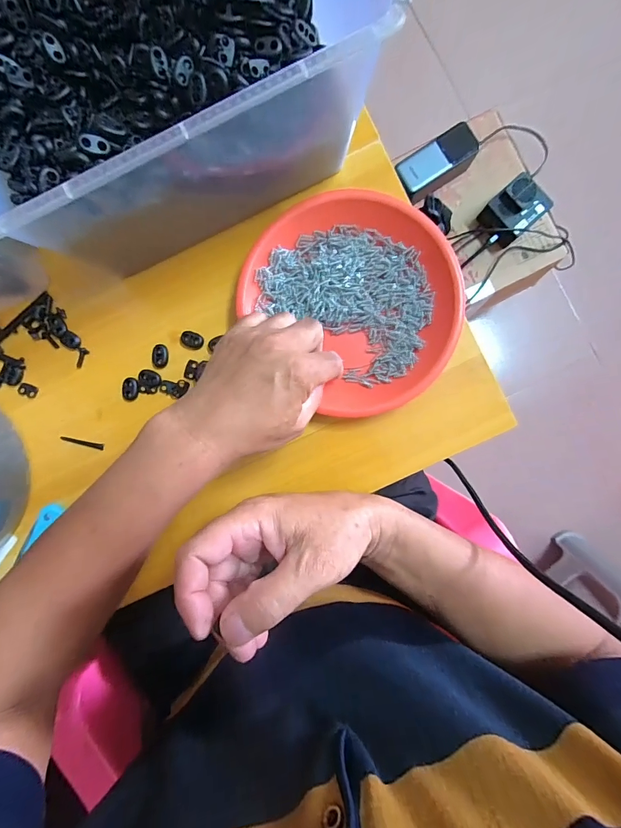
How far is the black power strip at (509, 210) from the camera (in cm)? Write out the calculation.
Edges: (487, 234), (540, 187)
Real span ≈ 11.3 cm
Span in pixels = √((540 − 487)² + (234 − 187)²) = 71 px
Focal length ≈ 370 px
Distance from the camera = focal length × real span ÷ span in pixels = 370 × 11.3 ÷ 71 = 58.9 cm
